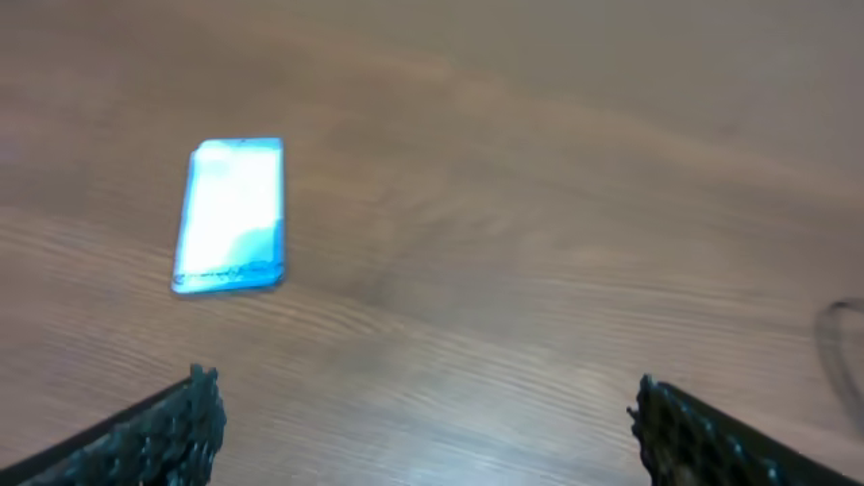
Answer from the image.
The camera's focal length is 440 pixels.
- I'm about to grab the small rectangular smartphone. How wide is it?
[A] 3.5 cm
[B] 5.4 cm
[C] 8.3 cm
- C
